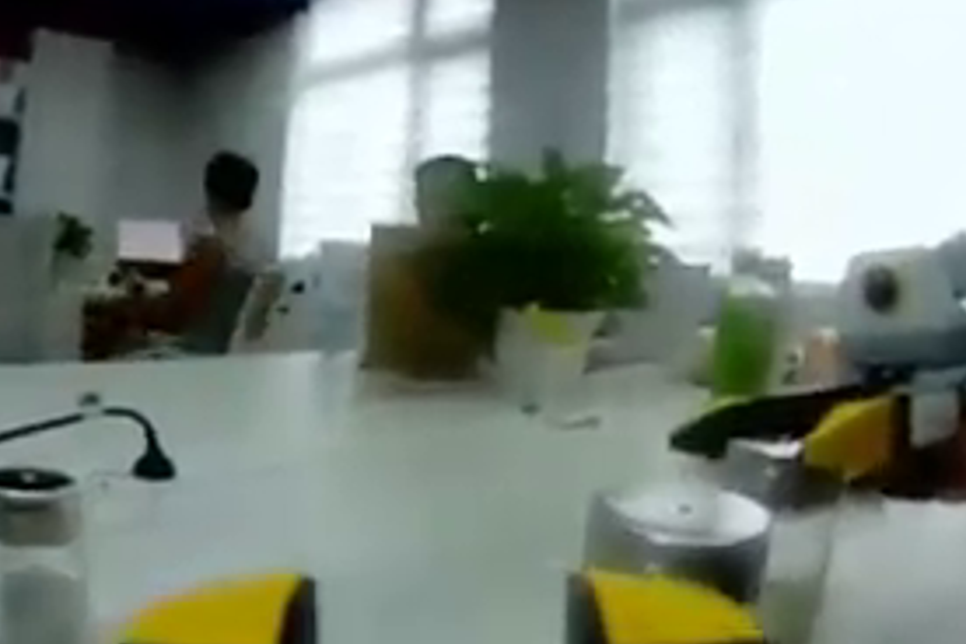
### Quick one: is the potted plant at (547, 250) under 55 cm wide? Return JSON.
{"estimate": true}

### dist the seasoning bottle at (33, 512) to the potted plant at (547, 250)? (in centimeters) Return JSON.
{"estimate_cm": 90.6}

### Distance of the potted plant at (547, 250) from the lens? (in centimeters) Return JSON.
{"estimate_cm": 109.5}

